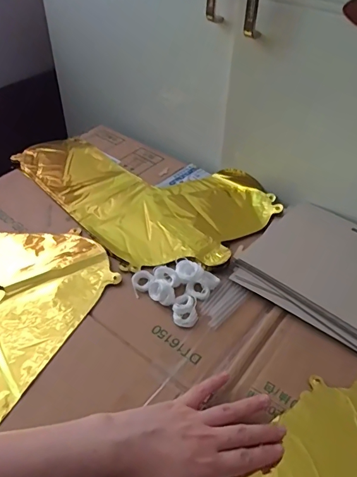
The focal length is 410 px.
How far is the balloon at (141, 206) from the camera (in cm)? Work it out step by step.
Endpoints: (11, 157), (281, 212)
Real span ≈ 43.5 cm
Apparent span = √((281 − 11)² + (212 − 157)²) = 276 px
Distance = focal length × real span ÷ apparent span = 410 × 43.5 ÷ 276 = 64.6 cm
